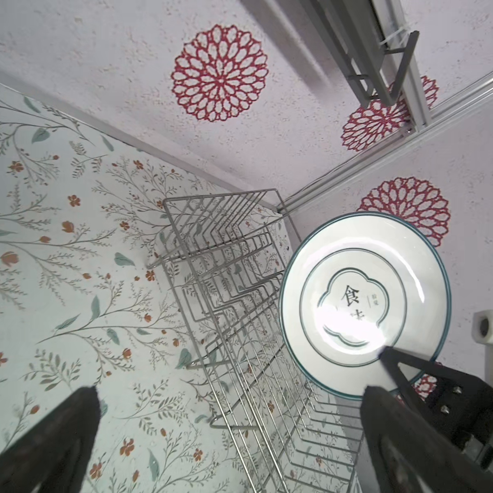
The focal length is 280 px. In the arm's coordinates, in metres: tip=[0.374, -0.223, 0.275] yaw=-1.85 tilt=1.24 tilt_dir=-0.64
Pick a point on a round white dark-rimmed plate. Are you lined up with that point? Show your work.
Round white dark-rimmed plate: pixel (365, 288)
Going straight down, the gripper lands at: (11, 438)
Gap right in the picture ≈ 0.211 m
Gap up in the picture ≈ 0.119 m
Picture right, in the arm's axes = (cos(yaw), sin(yaw)) = (cos(-1.85), sin(-1.85)) = (-0.276, -0.961)
Picture up, in the arm's axes = (-sin(yaw), cos(yaw)) = (0.961, -0.276)
Move = gap right × picture right + gap up × picture up = 0.211 × (-0.276, -0.961) + 0.119 × (0.961, -0.276) = (0.056, -0.236) m
Target = tip + move = (0.374, -0.223) + (0.056, -0.236) = (0.430, -0.459) m
Distance to move = √(0.056² + (-0.236)²) = 0.243 m
Lined up (within 0.02 m)? 0.243 ≥ 0.02, so no
